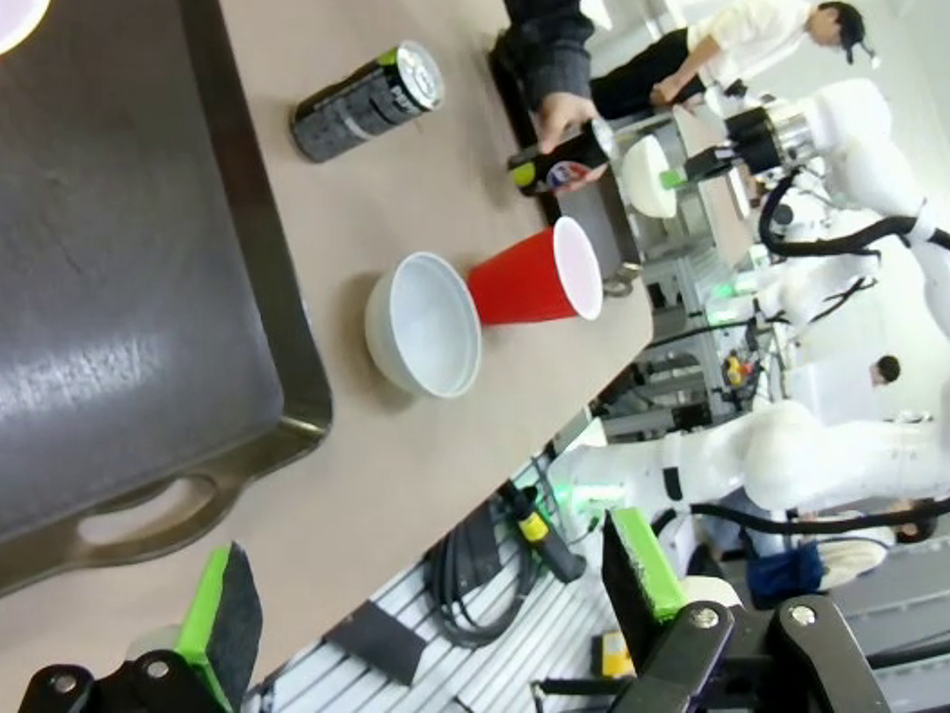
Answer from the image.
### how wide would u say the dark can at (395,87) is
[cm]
4.7

